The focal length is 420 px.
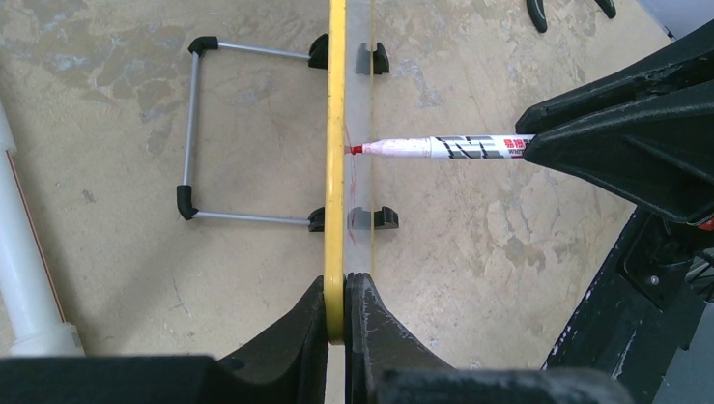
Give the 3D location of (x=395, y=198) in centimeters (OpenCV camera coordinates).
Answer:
(3.5, -0.3, 36.8)

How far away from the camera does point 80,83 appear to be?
0.32 meters

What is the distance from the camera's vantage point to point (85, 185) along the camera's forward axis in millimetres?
302

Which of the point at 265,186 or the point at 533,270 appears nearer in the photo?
the point at 265,186

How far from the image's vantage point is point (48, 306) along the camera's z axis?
25.9 centimetres

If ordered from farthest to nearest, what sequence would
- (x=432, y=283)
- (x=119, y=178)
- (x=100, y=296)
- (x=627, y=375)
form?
(x=627, y=375) → (x=432, y=283) → (x=119, y=178) → (x=100, y=296)

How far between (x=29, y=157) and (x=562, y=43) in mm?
526

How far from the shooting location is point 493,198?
39.7 centimetres

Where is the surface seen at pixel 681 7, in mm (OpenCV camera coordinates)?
(442, -265, 554)

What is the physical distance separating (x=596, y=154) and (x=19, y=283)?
323 mm

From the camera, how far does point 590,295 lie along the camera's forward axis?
400mm

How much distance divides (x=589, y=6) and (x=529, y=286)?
0.37 m

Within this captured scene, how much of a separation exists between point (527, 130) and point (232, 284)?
0.765ft

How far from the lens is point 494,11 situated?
458 mm

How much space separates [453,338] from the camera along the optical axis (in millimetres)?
350

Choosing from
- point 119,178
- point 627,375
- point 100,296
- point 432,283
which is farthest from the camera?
point 627,375

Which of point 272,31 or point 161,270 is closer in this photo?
point 161,270

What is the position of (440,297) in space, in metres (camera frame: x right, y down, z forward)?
(0.072, 0.083, 0.357)

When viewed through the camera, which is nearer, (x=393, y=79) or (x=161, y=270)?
(x=161, y=270)

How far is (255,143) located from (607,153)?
10.19 inches

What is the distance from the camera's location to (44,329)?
0.833 ft

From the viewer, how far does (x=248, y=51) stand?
1.193 feet

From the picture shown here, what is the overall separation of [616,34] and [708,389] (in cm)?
41.5
